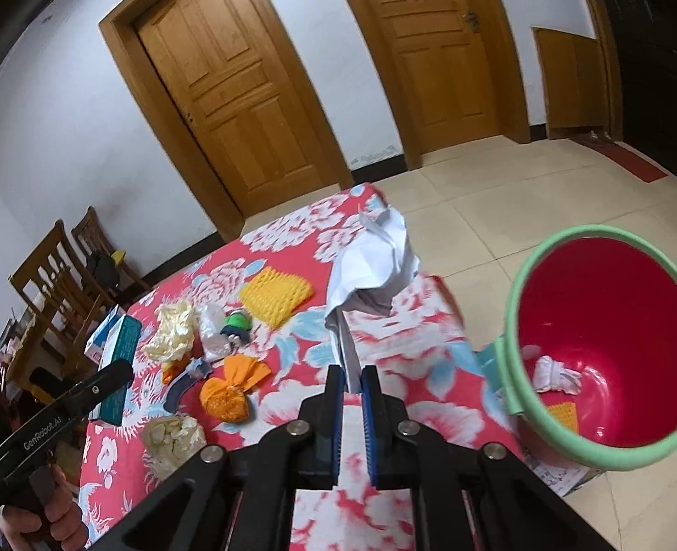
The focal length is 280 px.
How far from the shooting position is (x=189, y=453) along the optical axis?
16.9cm

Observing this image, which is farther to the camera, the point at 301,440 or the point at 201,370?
the point at 201,370

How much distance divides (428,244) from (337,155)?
0.86 meters

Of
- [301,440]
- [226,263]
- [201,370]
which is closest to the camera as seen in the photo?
[301,440]

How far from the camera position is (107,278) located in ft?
4.78

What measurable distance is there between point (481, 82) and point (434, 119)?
50.0 cm

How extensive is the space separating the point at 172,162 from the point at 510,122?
231.5 centimetres

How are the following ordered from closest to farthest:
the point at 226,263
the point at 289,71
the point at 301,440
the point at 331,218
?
the point at 301,440, the point at 331,218, the point at 226,263, the point at 289,71

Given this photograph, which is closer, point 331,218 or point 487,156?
point 331,218

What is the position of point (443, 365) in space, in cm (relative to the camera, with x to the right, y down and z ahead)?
(7.2, 6.0, 17.6)

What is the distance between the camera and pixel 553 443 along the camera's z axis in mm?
131

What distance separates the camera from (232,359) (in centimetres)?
24.1

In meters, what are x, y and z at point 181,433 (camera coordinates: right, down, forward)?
(-0.129, 0.123, 0.174)

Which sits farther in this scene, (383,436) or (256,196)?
(256,196)

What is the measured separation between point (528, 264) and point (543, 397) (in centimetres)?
25.1

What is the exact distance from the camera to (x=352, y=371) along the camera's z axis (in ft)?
0.37

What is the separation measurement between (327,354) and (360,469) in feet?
0.33

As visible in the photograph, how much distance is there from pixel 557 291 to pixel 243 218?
2.13 metres

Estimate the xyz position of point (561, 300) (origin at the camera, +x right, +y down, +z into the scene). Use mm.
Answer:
(285, 24, 278)

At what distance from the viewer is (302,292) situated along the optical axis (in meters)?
0.28

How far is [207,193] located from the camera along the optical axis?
68.11 inches

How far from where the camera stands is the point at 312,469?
0.196ft

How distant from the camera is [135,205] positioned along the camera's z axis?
1.62 metres
